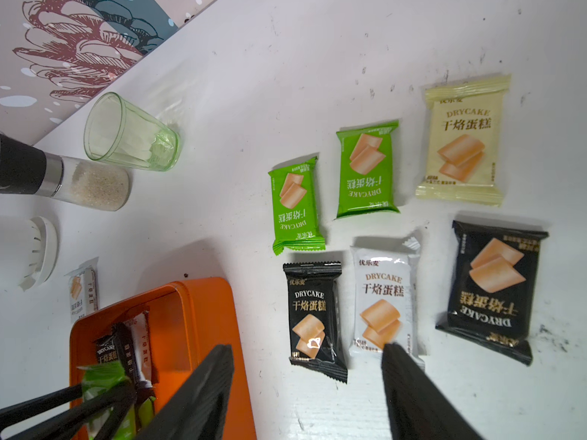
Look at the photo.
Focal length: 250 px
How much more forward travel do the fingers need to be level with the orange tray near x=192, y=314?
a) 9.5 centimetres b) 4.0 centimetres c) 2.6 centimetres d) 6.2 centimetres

a) 9.5 centimetres

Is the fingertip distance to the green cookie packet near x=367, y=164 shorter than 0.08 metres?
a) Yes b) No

b) No

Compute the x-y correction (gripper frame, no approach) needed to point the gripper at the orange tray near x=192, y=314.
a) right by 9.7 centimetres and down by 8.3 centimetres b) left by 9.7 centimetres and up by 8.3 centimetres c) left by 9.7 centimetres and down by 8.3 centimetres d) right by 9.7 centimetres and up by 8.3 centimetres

c) left by 9.7 centimetres and down by 8.3 centimetres

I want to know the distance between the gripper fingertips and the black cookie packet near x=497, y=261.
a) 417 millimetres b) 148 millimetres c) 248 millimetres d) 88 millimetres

b) 148 millimetres

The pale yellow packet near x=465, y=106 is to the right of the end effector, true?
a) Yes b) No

a) Yes

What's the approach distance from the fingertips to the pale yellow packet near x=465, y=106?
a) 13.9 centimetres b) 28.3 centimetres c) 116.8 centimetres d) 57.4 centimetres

a) 13.9 centimetres

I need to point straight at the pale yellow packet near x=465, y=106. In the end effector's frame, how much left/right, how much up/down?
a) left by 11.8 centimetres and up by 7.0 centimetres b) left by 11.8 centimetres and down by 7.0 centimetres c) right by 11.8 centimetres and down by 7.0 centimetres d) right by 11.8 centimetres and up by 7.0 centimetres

d) right by 11.8 centimetres and up by 7.0 centimetres

